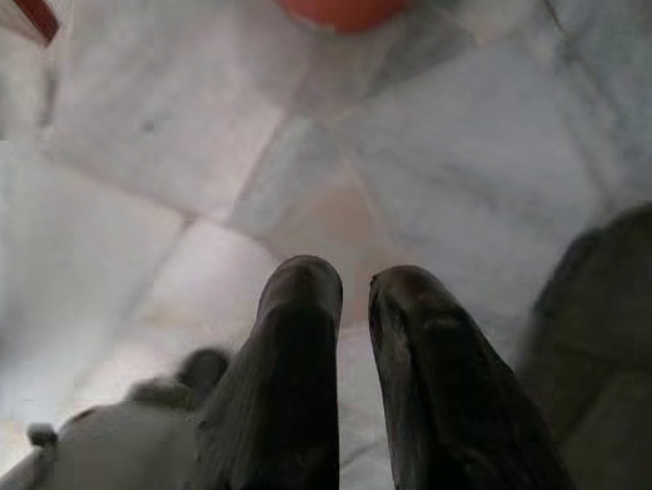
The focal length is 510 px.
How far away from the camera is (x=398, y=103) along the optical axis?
0.646 meters

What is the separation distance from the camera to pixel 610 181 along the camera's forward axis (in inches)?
27.00

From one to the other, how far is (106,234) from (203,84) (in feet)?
0.710

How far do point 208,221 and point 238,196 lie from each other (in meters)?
0.048

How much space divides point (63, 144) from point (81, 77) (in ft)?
0.275

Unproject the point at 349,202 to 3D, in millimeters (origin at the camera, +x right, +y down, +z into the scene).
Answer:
(29, -53, 638)

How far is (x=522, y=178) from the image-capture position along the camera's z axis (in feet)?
2.193

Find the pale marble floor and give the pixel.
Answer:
(538,122)

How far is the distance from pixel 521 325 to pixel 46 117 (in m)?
0.647

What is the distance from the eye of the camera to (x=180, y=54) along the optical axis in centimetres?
61.2

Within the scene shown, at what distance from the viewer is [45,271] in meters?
0.590

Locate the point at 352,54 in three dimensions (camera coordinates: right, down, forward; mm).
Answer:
(33, -238, 638)

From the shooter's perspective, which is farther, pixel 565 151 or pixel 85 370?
pixel 565 151

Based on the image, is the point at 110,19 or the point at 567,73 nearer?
the point at 110,19

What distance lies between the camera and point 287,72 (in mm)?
628

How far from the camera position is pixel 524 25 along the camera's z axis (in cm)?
67.0

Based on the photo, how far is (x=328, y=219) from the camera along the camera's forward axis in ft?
2.082

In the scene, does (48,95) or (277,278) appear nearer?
(277,278)
